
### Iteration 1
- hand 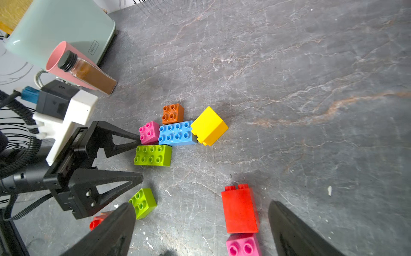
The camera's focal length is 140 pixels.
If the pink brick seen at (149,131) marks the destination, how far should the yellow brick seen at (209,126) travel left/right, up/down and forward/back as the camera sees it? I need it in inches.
left: 4.1 / down: 0.3 / forward: 2.3

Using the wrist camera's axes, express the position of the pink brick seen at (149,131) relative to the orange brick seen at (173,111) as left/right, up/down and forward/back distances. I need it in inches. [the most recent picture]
left: 1.7 / down: 1.3 / forward: 0.2


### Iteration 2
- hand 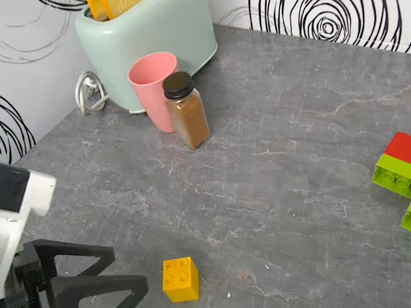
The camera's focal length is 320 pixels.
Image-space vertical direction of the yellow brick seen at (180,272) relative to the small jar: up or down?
down

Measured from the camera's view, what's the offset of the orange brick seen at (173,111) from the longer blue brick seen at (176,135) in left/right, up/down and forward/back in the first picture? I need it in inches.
left: 0.3 / up: 1.5 / forward: 0.8

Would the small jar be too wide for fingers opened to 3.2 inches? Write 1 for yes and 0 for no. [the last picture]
0

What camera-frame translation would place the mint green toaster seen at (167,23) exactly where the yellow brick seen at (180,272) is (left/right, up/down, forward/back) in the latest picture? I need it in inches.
right: 1.2 / down: 12.7 / back: 6.5

